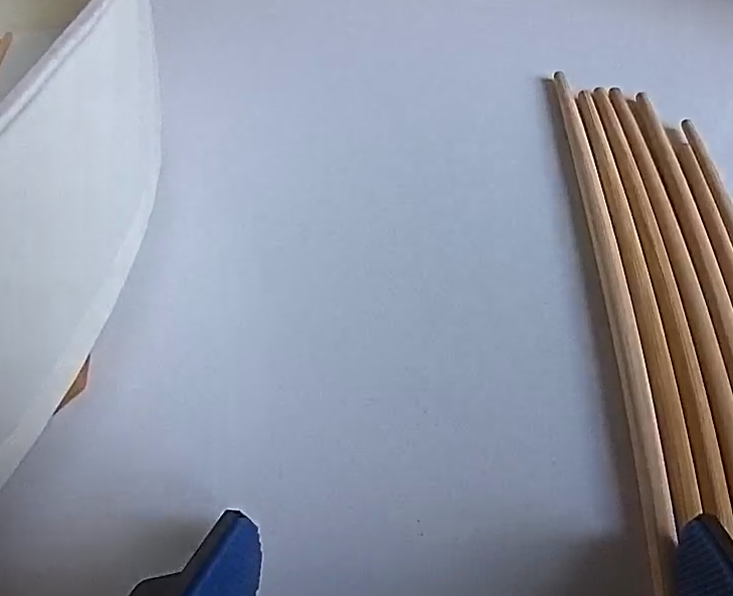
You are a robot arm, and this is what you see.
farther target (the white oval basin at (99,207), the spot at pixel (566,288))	spot at pixel (566,288)
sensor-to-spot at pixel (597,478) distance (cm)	12.5
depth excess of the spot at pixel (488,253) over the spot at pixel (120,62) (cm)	3.5
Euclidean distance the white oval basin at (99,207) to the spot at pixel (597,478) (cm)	13.0
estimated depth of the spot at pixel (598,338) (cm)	14.6
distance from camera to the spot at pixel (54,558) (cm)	12.8
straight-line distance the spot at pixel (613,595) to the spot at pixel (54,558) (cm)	13.0
